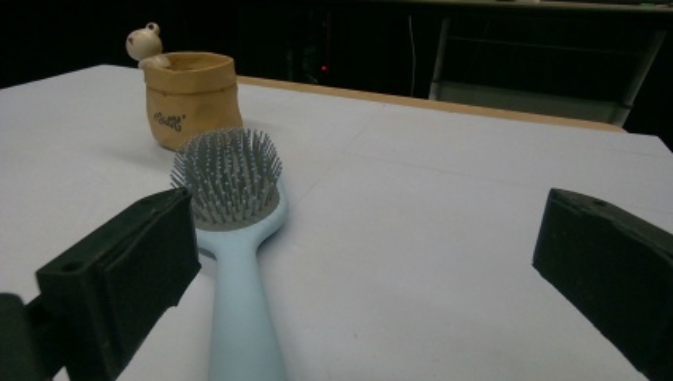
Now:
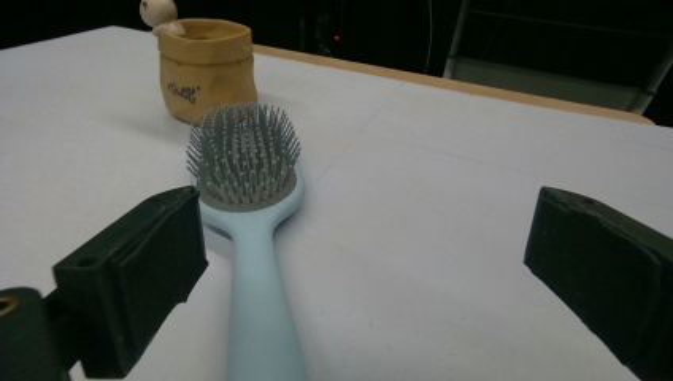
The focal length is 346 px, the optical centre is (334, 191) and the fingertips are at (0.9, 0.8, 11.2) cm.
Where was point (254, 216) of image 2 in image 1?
[237, 234]
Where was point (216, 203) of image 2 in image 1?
[200, 224]
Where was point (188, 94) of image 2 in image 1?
[173, 122]
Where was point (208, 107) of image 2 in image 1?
[193, 133]
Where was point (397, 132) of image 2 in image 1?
[380, 150]
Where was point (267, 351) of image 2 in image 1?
[248, 364]
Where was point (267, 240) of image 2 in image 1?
[250, 256]
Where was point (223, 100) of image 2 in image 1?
[207, 127]
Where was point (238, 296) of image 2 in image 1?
[221, 311]
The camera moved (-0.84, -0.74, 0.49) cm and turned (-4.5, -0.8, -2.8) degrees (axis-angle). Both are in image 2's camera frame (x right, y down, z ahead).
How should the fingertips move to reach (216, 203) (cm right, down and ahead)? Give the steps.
Match in image 1: (200, 224)
Lens distortion: small
Corrected for the turn = (200, 224) rotated by (4.5, 0.8, 2.8) degrees = (205, 190)
Shift in y = 190 − 203 = -13 px
Pixels from centre = 190 − 191 = -1 px
Depth = (focal length × move down − pixels from centre × move ahead) / shift = (346 × (-0.74) − (-1) × 0.49) / (-13) = (-256.04 − (-0.49)) / (-13) = -255.55 / (-13) = 19.7 cm
Right of the camera = (x − centre x) × depth / focal length = (216 − 334) × 19.7 / 346 = -6.7 cm
Down from the camera = (y − centre y) × depth / focal length = (203 − 191) × 19.7 / 346 = 0.7 cm
Offset = (right, down, depth) − fingertips = (-6.7, 0.7, 19.7) − (0.9, 0.8, 11.2) = (-7.6, -0.1, 8.5) cm
Between the fingers? no
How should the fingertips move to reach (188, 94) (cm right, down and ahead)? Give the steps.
Match in image 1: (173, 122)
Lens distortion: small
Corrected for the turn = (173, 122) rotated by (4.5, 0.8, 2.8) degrees = (180, 86)
Shift in x = 180 − 188 = -8 px, too small to triangulate
Depth ≈ 29.1 cm
Right of the camera ≈ -12.5 cm
Down from the camera ≈ -8.2 cm
Offset = (right, down, depth) − fingertips = (-12.5, -8.2, 29.1) − (0.9, 0.8, 11.2) = (-13.4, -9.0, 17.9) cm
Between the fingers? no
